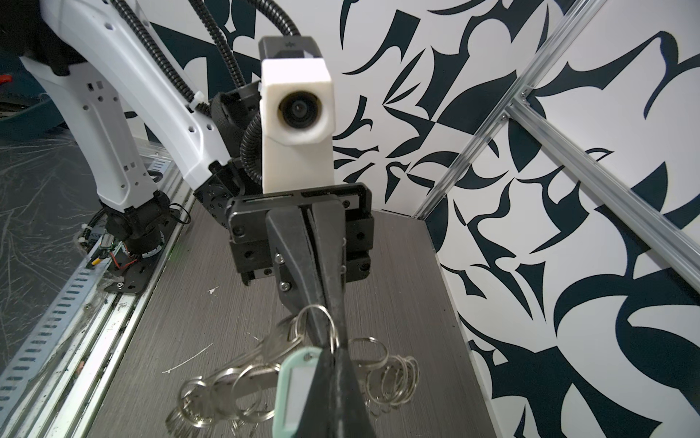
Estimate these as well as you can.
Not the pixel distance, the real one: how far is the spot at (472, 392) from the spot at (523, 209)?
approximately 40.7cm
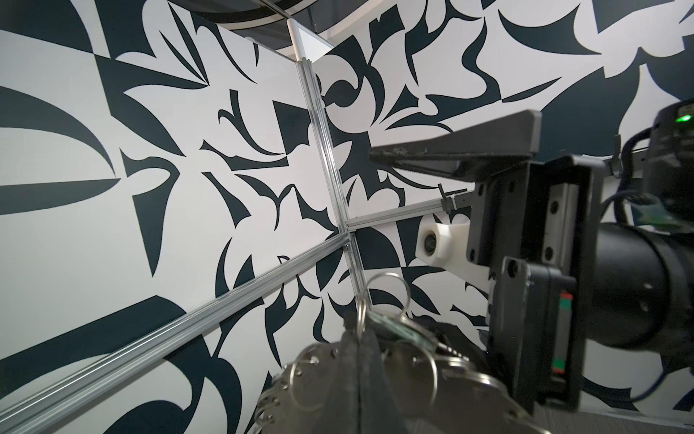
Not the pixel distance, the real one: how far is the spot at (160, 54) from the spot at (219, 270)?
approximately 36.7cm
